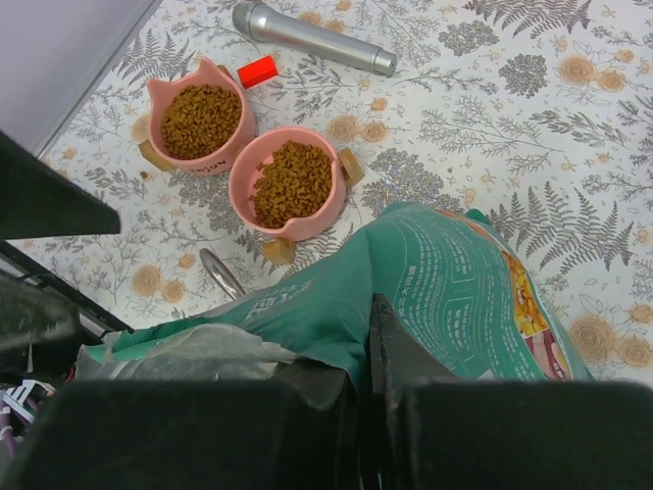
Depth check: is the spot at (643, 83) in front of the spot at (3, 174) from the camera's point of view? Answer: no
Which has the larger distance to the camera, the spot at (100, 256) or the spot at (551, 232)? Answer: the spot at (100, 256)
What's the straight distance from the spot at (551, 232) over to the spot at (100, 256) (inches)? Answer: 21.5 inches
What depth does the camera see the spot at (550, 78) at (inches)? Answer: 19.8 inches
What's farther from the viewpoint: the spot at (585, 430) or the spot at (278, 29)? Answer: the spot at (278, 29)
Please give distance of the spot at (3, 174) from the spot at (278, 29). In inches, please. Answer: 17.3 inches
